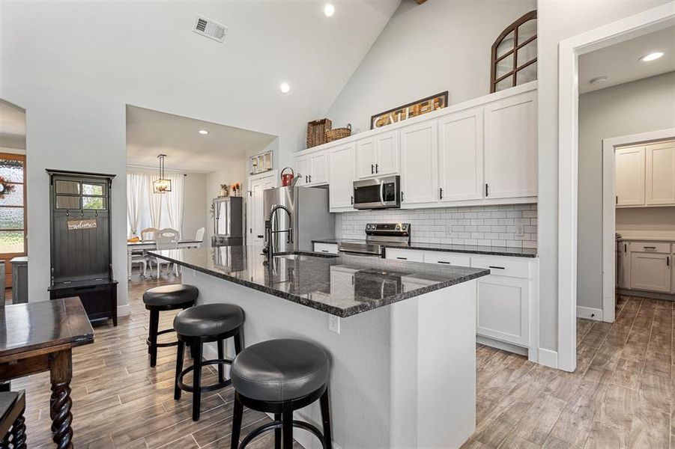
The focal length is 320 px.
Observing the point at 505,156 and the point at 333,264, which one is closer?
the point at 333,264

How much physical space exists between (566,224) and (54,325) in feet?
10.3

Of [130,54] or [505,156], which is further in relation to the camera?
[130,54]

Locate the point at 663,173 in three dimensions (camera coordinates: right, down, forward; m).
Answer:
(4.62, -0.73, 4.49)

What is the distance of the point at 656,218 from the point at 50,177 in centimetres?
807

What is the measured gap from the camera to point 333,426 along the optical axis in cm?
151

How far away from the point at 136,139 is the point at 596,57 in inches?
254

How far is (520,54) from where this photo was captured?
3158mm

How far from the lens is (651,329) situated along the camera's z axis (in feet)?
11.0

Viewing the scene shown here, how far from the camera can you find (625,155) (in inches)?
191

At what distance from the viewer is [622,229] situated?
5.12 meters

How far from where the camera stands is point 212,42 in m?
3.69

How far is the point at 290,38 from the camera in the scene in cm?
405

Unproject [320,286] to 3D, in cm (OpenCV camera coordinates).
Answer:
(-7, 25, 127)

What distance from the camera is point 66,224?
3514mm

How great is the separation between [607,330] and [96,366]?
4.90 meters

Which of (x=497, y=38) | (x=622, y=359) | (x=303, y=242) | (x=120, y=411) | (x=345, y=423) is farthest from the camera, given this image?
(x=303, y=242)

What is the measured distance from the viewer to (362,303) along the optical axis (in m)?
1.00

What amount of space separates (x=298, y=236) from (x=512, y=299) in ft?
9.34

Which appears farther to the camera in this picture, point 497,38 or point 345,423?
point 497,38

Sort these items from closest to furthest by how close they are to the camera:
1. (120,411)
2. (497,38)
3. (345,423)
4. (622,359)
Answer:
1. (345,423)
2. (120,411)
3. (622,359)
4. (497,38)

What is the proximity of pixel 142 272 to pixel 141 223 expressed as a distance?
1.64 m

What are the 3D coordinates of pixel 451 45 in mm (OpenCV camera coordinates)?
(1359, -2142, 3783)
